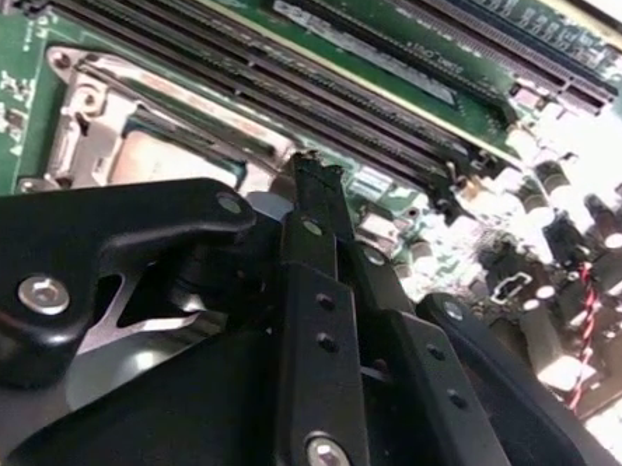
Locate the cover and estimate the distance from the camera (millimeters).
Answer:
[84, 128], 179 millimeters

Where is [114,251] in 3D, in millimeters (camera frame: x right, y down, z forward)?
(-31, 3, 86)

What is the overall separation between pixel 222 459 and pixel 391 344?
4.0 cm

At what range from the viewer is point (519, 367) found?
0.371ft

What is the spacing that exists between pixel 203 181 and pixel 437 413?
68 mm

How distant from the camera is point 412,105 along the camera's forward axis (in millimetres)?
136

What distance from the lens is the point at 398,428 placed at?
0.084 meters

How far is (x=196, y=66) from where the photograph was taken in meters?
0.161

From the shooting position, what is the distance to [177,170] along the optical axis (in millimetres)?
181

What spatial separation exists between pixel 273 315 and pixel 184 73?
100 mm

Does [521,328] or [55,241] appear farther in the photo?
[521,328]

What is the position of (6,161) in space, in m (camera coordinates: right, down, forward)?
(-0.111, -0.026, 0.193)

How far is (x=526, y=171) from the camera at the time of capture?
0.602 feet

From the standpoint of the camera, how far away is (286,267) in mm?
98

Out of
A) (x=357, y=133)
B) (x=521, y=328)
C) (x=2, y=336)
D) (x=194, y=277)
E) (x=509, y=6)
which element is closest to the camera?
(x=2, y=336)

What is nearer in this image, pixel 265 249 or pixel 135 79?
pixel 265 249

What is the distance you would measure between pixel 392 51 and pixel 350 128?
2.9cm

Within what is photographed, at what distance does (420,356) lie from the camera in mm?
91
